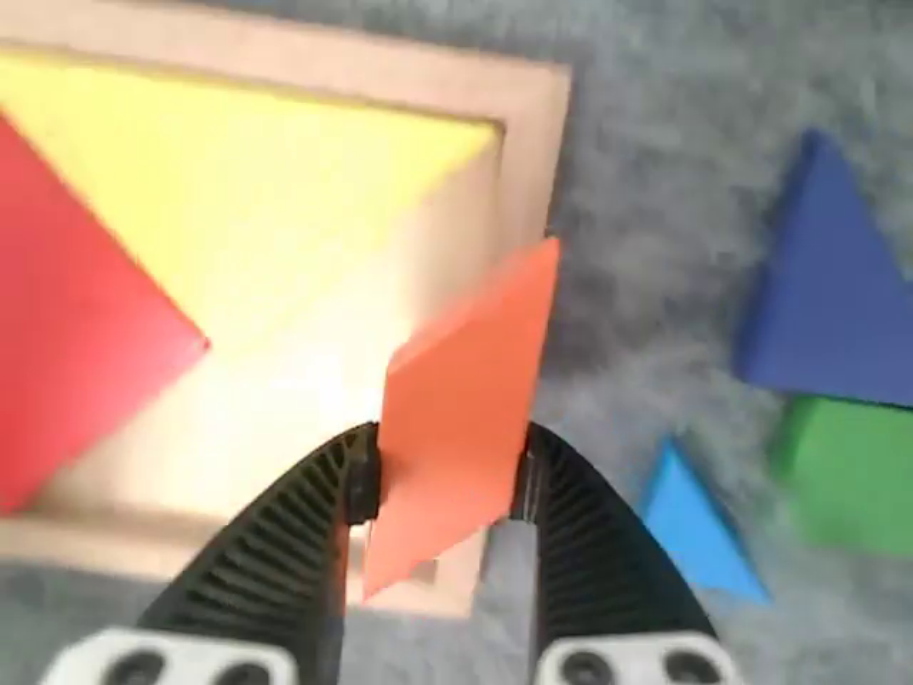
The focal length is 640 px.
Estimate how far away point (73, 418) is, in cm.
14.6
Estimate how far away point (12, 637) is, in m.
0.181
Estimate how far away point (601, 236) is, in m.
0.130
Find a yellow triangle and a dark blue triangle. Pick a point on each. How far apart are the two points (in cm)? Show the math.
Yellow triangle: at (248, 193), depth ≈ 12.5 cm
Dark blue triangle: at (829, 324), depth ≈ 12.5 cm
Offset across the image ≈ 11.5 cm
Depth offset = 12.5 - 12.5 = 0.0 cm
Total distance = √(offset across the image² + depth offset²) = √(11.5² + 0.0²) = 11.5 cm
